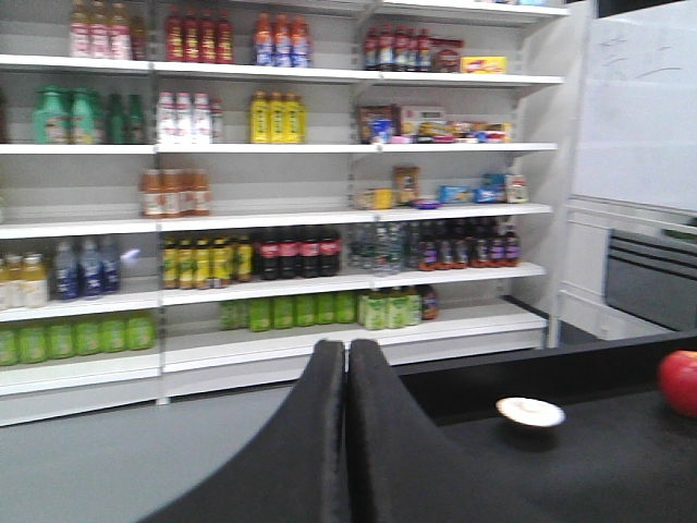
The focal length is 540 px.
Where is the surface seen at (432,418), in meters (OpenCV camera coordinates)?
(0.113, 0.223, 0.696)

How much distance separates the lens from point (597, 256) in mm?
2150

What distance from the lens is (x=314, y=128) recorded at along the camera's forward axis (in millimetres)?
2482

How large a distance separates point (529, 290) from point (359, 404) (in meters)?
2.96

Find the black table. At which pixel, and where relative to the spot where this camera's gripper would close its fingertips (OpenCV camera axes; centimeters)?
(588, 470), offset (27.5, 22.4, 49.3)

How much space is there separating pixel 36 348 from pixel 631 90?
239.2cm

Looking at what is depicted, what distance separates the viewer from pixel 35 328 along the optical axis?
2087mm

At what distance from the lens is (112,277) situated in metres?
2.15

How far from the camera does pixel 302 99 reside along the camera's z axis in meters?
2.42

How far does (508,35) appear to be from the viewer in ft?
8.79

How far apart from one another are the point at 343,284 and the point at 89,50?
1.32 m

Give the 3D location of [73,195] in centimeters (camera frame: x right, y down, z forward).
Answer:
(-110.5, -20.3, 221.8)

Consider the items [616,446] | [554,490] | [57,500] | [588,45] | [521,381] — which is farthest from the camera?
[588,45]

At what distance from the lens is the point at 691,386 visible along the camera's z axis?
71.0cm

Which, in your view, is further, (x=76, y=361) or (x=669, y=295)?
(x=76, y=361)

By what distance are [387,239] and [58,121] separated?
1.37 m

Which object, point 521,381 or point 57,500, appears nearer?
point 521,381

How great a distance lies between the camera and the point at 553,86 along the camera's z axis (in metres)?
2.68
